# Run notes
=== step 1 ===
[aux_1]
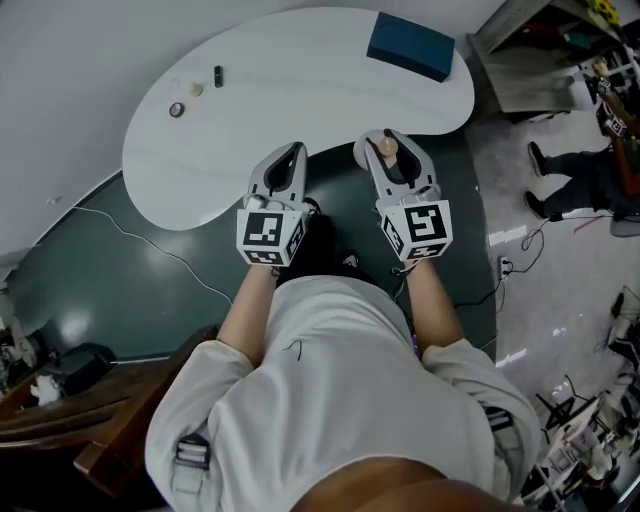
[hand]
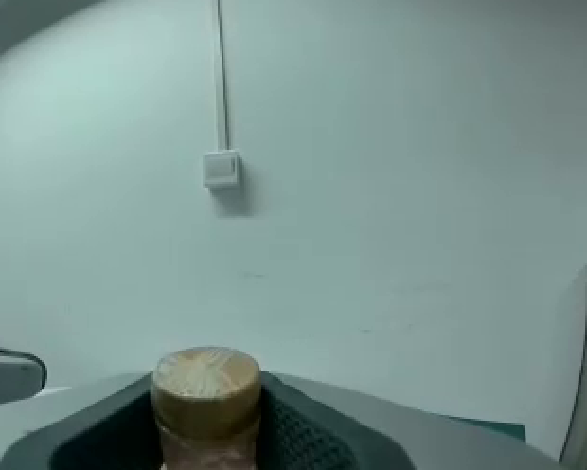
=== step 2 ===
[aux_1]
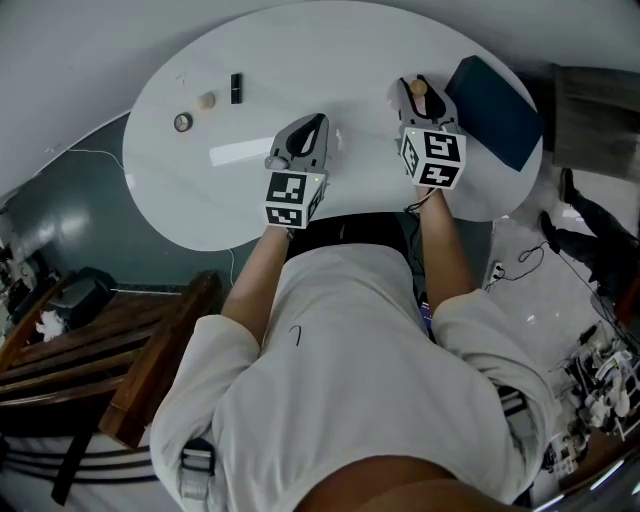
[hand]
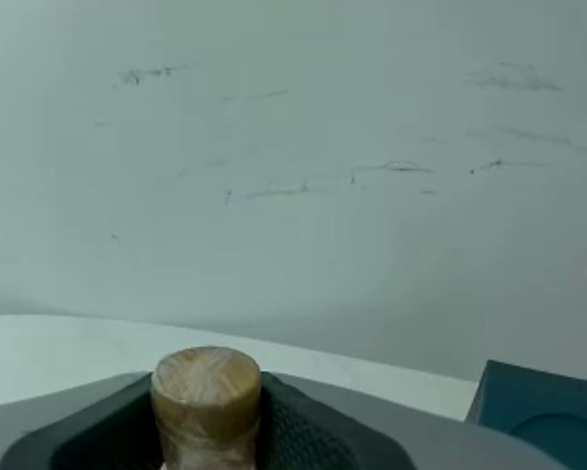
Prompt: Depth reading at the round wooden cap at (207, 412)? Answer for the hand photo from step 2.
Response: 0.074 m.

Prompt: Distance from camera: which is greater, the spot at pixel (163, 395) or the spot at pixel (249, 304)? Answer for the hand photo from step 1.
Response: The spot at pixel (249, 304).

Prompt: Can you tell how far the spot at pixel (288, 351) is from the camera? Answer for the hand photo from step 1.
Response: 0.685 m.

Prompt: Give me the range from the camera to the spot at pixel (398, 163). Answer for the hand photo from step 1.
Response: 0.724 m.

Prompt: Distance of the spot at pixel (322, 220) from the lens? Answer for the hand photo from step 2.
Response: 0.302 m.

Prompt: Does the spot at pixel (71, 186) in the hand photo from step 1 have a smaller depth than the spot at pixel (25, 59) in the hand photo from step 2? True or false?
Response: False.

